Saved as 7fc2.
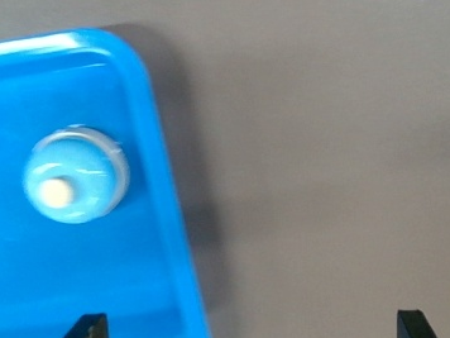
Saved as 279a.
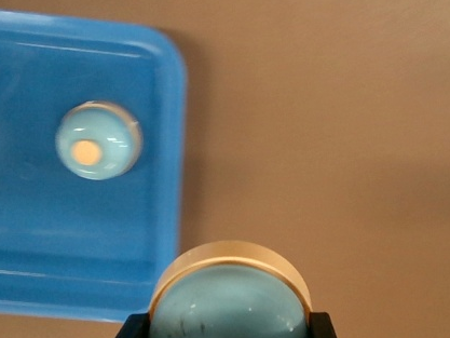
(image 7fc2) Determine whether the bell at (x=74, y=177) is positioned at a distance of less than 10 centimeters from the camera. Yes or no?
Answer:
No.
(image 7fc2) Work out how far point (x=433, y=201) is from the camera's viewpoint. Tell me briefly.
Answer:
Roughly 32.7 centimeters from the viewpoint.
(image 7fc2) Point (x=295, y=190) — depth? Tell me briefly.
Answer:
34.1 centimeters.
